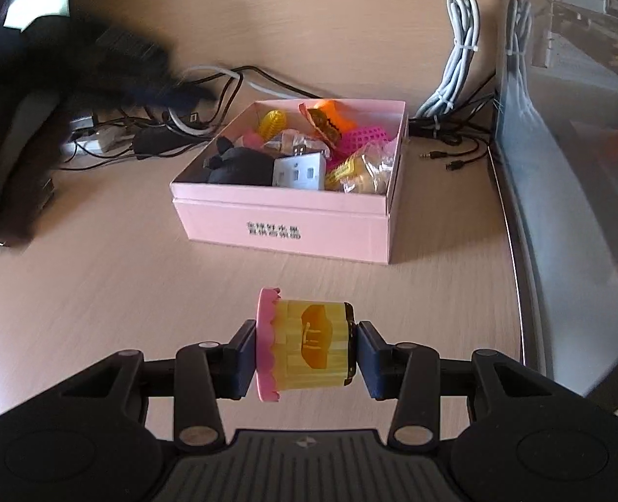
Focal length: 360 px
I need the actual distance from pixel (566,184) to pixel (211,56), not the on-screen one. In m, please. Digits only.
0.49

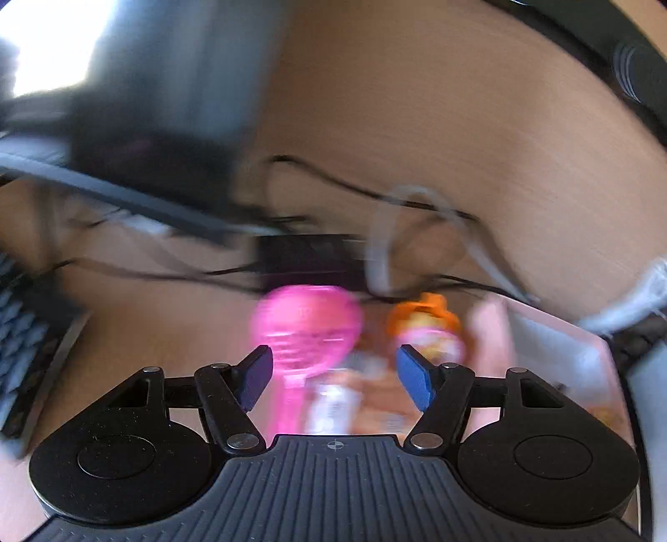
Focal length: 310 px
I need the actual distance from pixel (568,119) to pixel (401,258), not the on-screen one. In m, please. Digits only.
0.23

